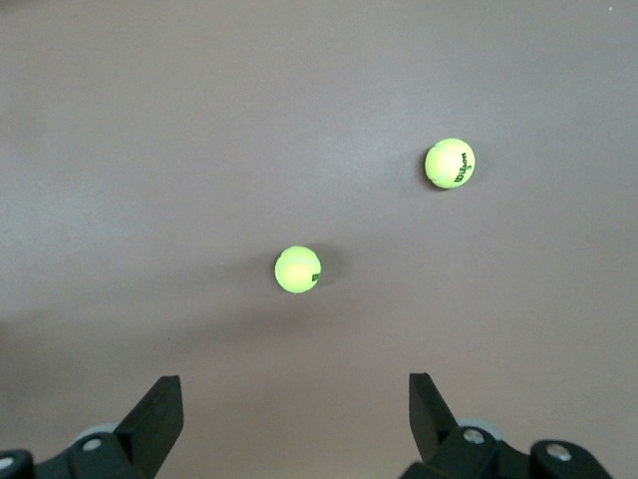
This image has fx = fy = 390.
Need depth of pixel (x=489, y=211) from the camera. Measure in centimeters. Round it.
About 59 cm
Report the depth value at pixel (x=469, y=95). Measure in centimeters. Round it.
About 57 cm
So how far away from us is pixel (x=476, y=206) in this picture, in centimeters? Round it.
About 59 cm
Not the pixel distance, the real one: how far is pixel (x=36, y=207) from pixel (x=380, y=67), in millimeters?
About 573 mm
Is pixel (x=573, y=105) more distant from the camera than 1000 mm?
No
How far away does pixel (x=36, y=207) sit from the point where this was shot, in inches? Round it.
About 24 in
